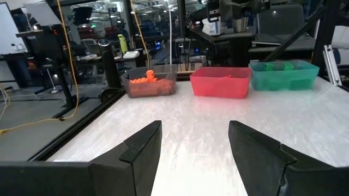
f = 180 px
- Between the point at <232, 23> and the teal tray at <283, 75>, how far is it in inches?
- A straight line from the teal tray at <283, 75> to the point at <232, 23> would be 23.7 inches long.
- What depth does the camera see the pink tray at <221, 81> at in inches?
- From where the picture was taken, the pink tray at <221, 81> is about 21.1 inches away.
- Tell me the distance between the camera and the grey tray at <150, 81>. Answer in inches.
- The photo places the grey tray at <150, 81> at a depth of 24.2 inches.
